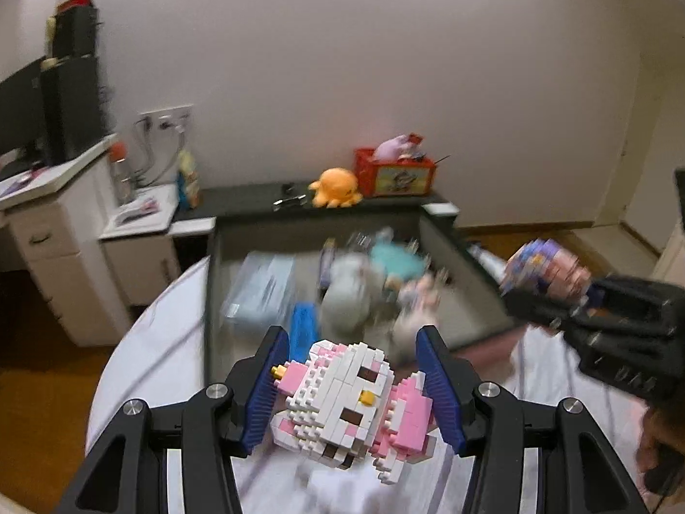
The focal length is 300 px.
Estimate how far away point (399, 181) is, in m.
1.279
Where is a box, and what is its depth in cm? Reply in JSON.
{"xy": [406, 177], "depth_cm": 127.9}
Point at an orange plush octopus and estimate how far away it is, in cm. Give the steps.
Pixel: (336, 186)
Edges: (315, 193), (356, 183)
Size in pixels = sqrt((356 - 315)**2 + (193 - 183)**2) = 42 px
True size ~ 16.6 cm
Distance from the camera = focal length * true size / size in pixels = 300 * 16.6 / 42 = 118.6 cm
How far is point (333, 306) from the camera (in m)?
0.263
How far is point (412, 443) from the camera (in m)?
0.085
